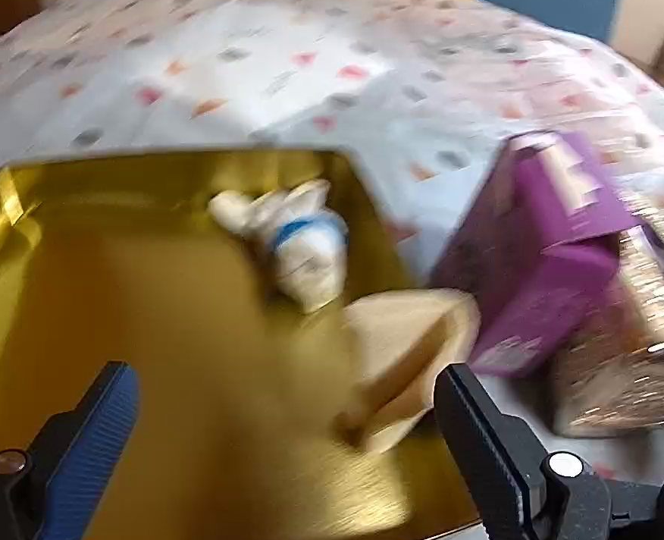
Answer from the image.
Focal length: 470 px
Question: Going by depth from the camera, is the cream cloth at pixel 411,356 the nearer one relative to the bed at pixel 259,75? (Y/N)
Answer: Y.

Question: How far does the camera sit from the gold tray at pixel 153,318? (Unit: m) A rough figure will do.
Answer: 0.28m.

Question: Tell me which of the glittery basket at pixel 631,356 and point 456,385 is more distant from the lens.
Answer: The glittery basket at pixel 631,356.

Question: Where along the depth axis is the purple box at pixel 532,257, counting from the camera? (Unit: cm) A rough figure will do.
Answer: 23cm.

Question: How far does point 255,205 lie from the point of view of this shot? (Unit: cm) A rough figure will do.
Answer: 34cm.

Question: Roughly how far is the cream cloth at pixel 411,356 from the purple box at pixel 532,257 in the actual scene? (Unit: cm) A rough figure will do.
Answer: 9cm.

